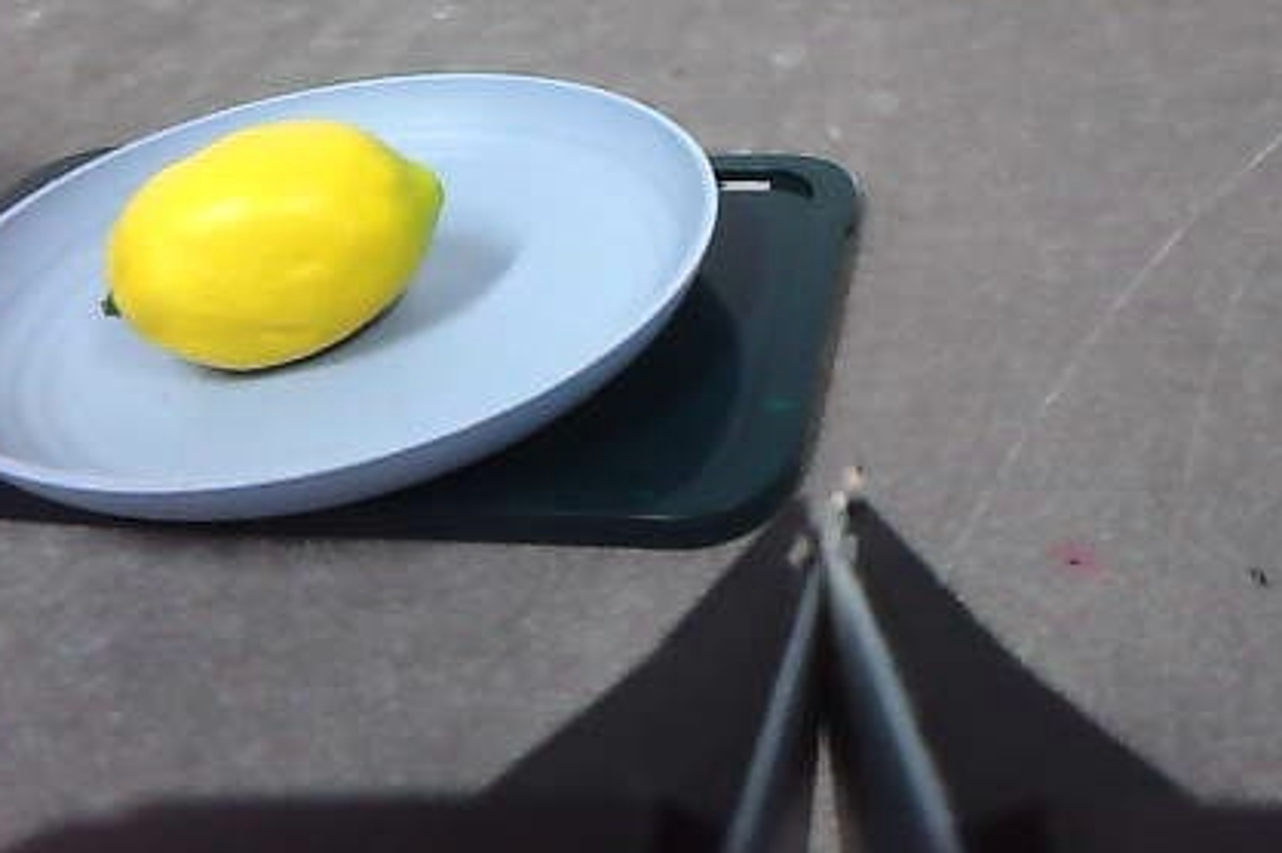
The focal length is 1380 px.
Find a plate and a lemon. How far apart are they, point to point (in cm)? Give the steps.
Plate: at (559, 274), depth ~ 38.0 cm
Lemon: at (268, 240), depth ~ 32.5 cm
Offset in the image plane ~ 5.8 cm
Depth offset = 38.0 - 32.5 = 5.5 cm
Distance = sqrt(offset in the image plane**2 + depth offset**2) = sqrt(5.8**2 + 5.5**2) = 8.0 cm
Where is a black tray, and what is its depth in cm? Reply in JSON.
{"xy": [713, 424], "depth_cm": 32.6}
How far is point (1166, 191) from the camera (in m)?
0.411
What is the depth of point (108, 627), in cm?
29.4
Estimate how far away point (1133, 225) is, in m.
0.398
